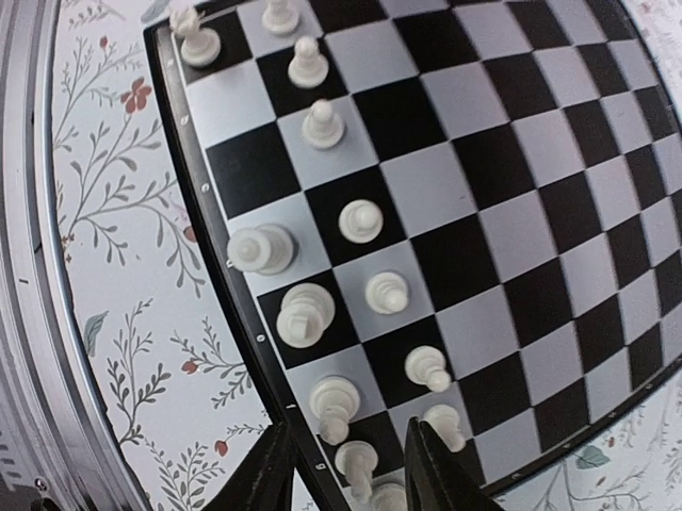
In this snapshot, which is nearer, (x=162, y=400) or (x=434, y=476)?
(x=434, y=476)

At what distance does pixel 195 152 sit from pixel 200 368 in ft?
0.314

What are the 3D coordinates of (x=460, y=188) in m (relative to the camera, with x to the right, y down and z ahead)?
(0.048, -0.026, 0.140)

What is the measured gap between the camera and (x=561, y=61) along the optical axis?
0.143 meters

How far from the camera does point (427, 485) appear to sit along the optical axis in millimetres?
70

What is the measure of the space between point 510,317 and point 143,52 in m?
0.220

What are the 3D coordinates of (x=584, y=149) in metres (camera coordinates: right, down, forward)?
(0.116, -0.050, 0.144)

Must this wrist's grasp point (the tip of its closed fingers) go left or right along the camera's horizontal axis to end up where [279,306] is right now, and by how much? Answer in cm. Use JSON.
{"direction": "left", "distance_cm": 2.6}

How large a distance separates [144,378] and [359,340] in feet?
0.351

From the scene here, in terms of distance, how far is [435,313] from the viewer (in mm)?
140

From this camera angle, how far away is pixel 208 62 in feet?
0.437

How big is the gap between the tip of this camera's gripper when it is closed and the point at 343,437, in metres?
0.016

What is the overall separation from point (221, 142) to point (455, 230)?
100 mm

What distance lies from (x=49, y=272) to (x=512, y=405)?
23.8 cm

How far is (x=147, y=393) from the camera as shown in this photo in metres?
0.151

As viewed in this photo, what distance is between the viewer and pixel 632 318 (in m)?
0.146

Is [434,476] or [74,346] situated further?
[74,346]

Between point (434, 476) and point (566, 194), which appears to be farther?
point (566, 194)

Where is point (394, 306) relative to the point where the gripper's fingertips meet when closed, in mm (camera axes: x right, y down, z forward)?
(18, -33, 39)

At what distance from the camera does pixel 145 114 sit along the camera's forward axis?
150mm

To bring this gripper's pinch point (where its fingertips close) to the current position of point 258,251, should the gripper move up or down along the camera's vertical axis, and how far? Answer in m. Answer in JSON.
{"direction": "up", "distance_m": 0.053}

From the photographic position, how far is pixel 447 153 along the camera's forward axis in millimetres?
140

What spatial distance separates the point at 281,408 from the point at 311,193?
8.7 cm

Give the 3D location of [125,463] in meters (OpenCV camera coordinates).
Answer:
(-0.118, 0.115, 0.150)

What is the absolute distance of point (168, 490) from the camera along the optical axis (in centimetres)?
15.1
